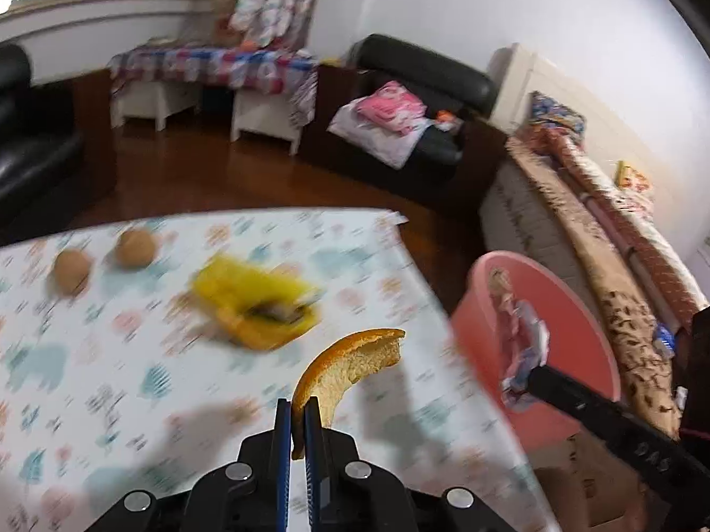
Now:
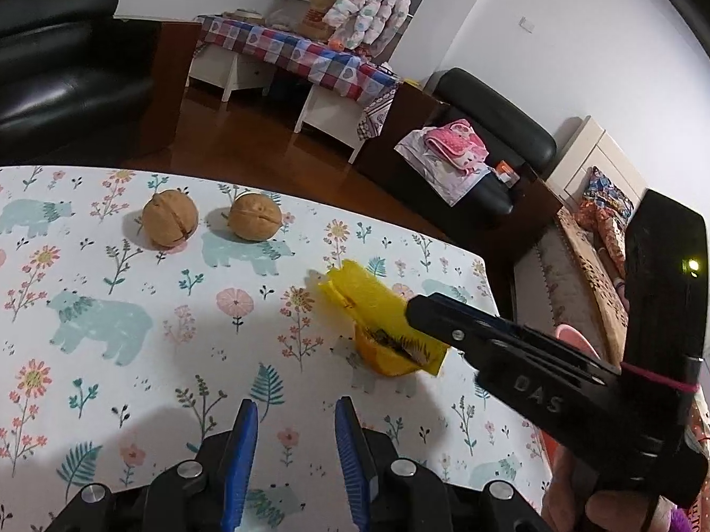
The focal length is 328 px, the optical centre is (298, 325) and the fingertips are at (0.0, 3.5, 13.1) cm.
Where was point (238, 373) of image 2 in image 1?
[133, 375]
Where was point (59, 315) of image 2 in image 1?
[9, 366]
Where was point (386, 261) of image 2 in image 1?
[270, 246]
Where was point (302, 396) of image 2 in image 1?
[186, 382]
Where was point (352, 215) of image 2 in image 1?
[233, 215]
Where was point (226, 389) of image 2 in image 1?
[126, 388]
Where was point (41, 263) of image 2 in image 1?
out of view
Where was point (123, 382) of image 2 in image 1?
[54, 401]
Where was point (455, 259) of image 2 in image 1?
[352, 222]
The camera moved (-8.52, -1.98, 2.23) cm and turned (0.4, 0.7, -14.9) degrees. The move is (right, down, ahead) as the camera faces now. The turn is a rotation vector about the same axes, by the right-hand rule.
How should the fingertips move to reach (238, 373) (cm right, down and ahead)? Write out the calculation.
Match in image 1: (133, 375)
Lens distortion: too large to triangulate
Depth by eye ≈ 17.1 cm
Right of the camera = (x - centre x) * depth / focal length = (238 - 298) * 17.1 / 328 = -3.1 cm
Down from the camera = (y - centre y) * depth / focal length = (373 - 325) * 17.1 / 328 = 2.5 cm
From the fingertips = (right, down, depth) - fingertips = (-3.1, 2.5, 17.1) - (0.0, 3.5, 13.1) = (-3.1, -1.0, 4.0) cm
Between the fingers? no
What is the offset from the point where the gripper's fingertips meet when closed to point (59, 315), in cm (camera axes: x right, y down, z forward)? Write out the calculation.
Match in image 1: (9, 366)
Lens distortion: too large to triangulate
Depth by eye ≈ 14.7 cm
Right of the camera ≈ -13.3 cm
Down from the camera ≈ -0.6 cm
From the fingertips = (right, down, depth) - fingertips = (-13.3, -0.6, 14.7) - (0.0, 3.5, 13.1) = (-13.3, -4.1, 1.6) cm
Between the fingers? no
